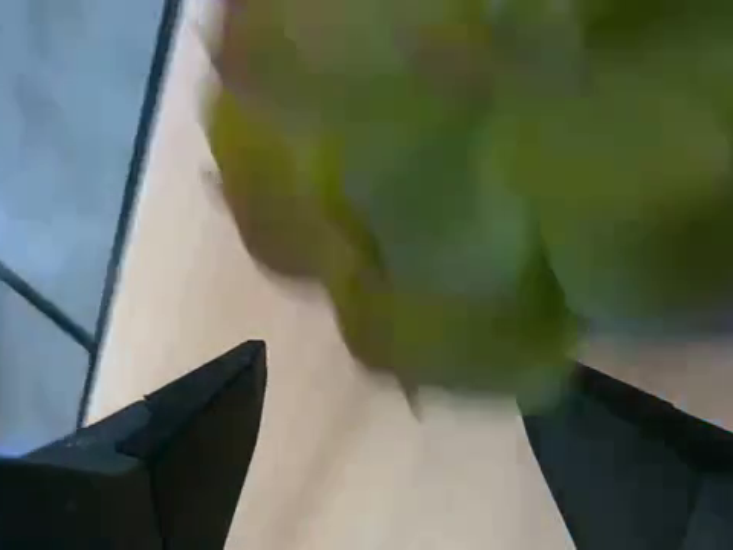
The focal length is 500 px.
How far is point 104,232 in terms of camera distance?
1438 mm

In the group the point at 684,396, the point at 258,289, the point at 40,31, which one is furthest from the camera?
the point at 40,31

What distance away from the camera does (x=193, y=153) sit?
0.605ft

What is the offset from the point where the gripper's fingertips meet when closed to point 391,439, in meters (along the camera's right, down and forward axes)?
(0.002, 0.032, 0.047)

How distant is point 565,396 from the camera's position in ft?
0.29

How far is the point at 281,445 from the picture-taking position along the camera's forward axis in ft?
0.58

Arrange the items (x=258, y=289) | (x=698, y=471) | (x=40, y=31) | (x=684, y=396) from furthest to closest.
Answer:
(x=40, y=31) → (x=258, y=289) → (x=684, y=396) → (x=698, y=471)

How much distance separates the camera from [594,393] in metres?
0.08

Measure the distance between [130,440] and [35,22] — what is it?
6.319 ft

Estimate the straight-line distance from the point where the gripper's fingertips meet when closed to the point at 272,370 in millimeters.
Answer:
78

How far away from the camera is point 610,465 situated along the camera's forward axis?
7.5cm

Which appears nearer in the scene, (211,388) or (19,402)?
(211,388)

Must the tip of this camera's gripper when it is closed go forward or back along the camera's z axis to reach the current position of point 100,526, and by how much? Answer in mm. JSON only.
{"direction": "back", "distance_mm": 62}

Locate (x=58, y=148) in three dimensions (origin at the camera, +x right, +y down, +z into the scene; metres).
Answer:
(-0.955, -0.391, 1.493)

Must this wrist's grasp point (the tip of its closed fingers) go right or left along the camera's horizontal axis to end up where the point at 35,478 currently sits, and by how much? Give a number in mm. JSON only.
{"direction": "left", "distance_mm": 33}

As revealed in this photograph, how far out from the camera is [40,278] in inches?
62.64

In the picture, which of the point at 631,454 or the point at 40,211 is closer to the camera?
the point at 631,454

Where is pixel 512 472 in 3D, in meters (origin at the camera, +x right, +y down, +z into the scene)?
(0.041, 0.056, 0.140)

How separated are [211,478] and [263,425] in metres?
0.11

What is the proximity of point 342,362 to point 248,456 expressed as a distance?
0.233ft

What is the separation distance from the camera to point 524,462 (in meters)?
0.14

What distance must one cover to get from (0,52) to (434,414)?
2047 mm

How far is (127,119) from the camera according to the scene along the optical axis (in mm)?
1357

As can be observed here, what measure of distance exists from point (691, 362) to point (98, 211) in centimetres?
160.1

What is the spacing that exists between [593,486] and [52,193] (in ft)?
5.90

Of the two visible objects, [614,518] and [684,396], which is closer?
[614,518]

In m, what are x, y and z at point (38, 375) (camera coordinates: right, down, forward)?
(-1.106, 0.338, 1.614)
